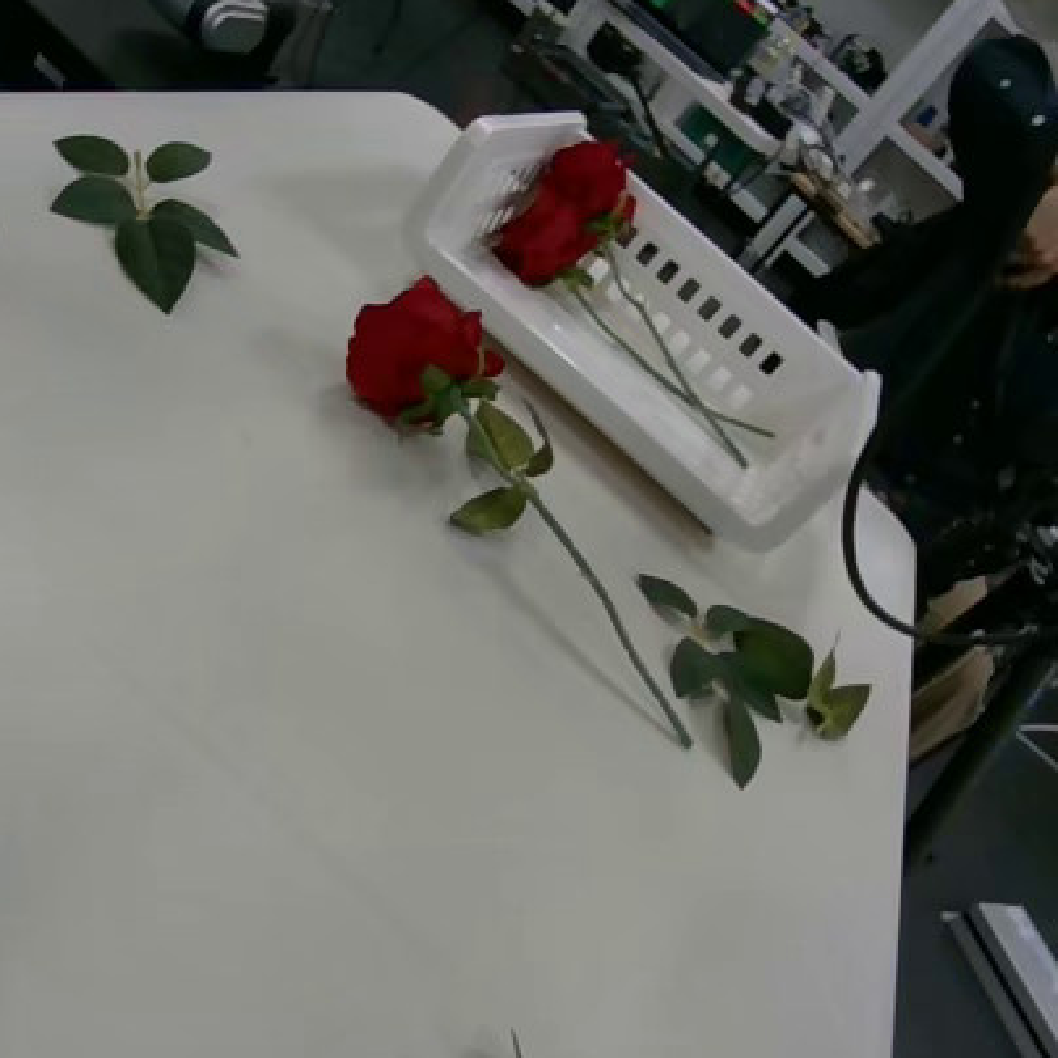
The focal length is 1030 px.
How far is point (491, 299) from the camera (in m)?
0.743
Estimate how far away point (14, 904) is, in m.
0.312
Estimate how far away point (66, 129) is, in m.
0.638
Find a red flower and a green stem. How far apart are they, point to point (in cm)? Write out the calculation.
Red flower: pixel (388, 354), depth ≈ 59.5 cm
Green stem: pixel (585, 302), depth ≈ 91.6 cm
Offset in the image plane ≈ 21.1 cm
Depth offset = 91.6 − 59.5 = 32.1 cm
Distance = √(offset in the image plane² + depth offset²) = √(21.1² + 32.1²) = 38.4 cm
